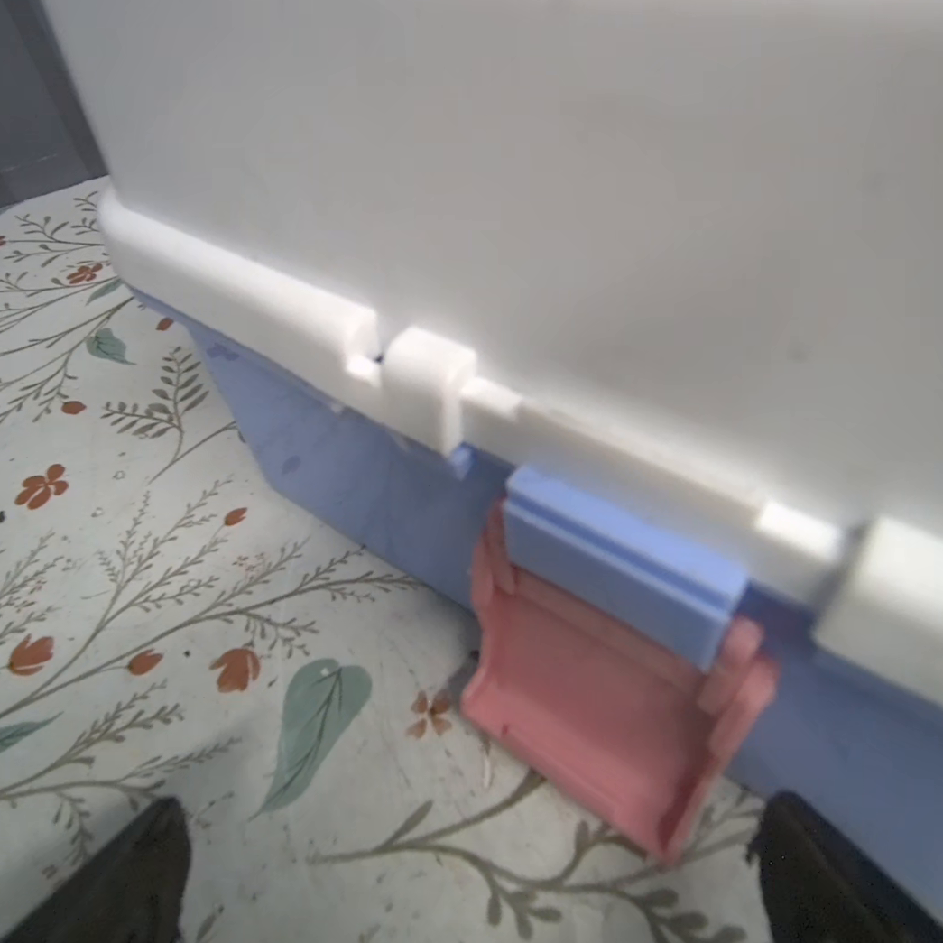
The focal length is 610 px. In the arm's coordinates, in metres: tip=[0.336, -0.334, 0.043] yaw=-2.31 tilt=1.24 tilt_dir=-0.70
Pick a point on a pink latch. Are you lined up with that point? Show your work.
Pink latch: pixel (583, 695)
Where the gripper would land, going straight down: (482, 887)
Offset right in the image ≈ 0.020 m
Offset up in the image ≈ 0.021 m
Image right, in the arm's axes = (cos(yaw), sin(yaw)) = (cos(-2.31), sin(-2.31)) = (-0.674, -0.739)
Image up, in the arm's axes = (-sin(yaw), cos(yaw)) = (0.739, -0.674)
Move = offset right × image right + offset up × image up = 0.020 × (-0.674, -0.739) + 0.021 × (0.739, -0.674) = (0.002, -0.029) m
Goal = tip + move = (0.336, -0.334) + (0.002, -0.029) = (0.338, -0.363) m
Distance to move = √(0.002² + (-0.029)²) = 0.029 m
Lined up (within 0.02 m)? 0.029 ≥ 0.02, so no
